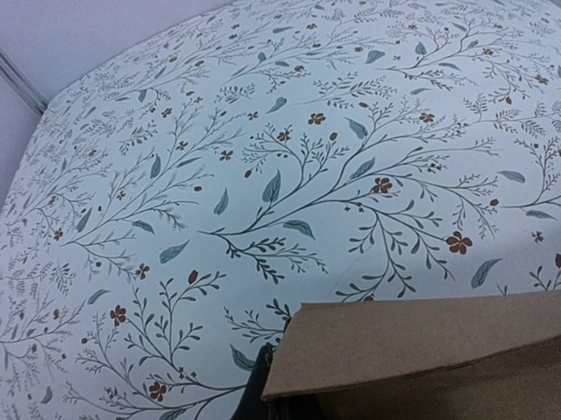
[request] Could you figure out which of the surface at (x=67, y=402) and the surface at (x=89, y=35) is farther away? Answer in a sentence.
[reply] Of the surface at (x=67, y=402) and the surface at (x=89, y=35), the camera is farther from the surface at (x=89, y=35).
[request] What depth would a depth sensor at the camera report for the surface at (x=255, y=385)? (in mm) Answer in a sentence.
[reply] From the lens, the surface at (x=255, y=385) is about 67 millimetres away.
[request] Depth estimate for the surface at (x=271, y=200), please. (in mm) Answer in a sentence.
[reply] Measured from the camera, the surface at (x=271, y=200) is 242 millimetres away.
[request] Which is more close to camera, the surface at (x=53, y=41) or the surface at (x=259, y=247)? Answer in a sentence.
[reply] Measured from the camera, the closer of the surface at (x=53, y=41) and the surface at (x=259, y=247) is the surface at (x=259, y=247).
